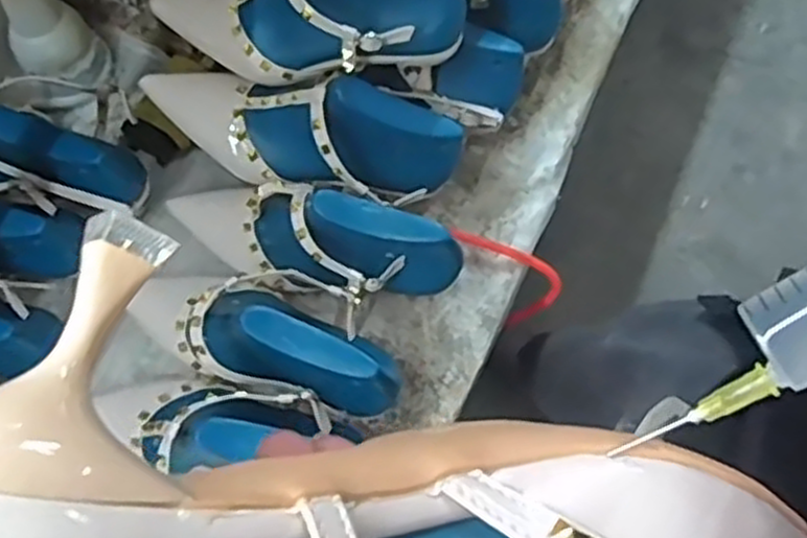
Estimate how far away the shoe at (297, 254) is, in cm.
65.7
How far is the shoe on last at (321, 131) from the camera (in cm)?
65.5
